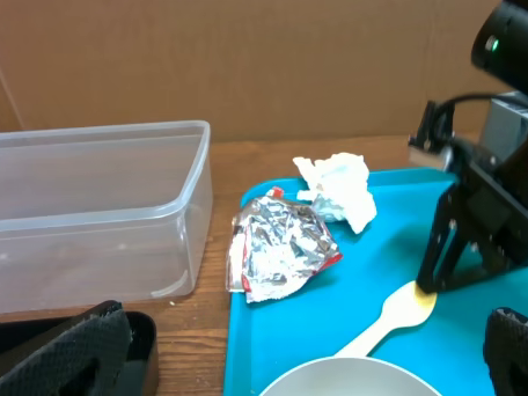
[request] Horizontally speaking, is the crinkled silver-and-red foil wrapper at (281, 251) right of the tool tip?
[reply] no
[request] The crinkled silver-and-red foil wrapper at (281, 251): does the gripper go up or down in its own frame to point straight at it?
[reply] Down.
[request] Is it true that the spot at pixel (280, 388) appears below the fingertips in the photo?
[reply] Yes.
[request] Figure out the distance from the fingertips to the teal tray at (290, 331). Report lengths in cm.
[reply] Roughly 20.9 cm.
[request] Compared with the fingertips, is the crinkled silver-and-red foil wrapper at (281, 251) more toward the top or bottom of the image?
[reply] Top.
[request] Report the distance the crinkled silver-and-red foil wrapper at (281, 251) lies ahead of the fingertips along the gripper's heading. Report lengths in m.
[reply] Approx. 0.192 m.
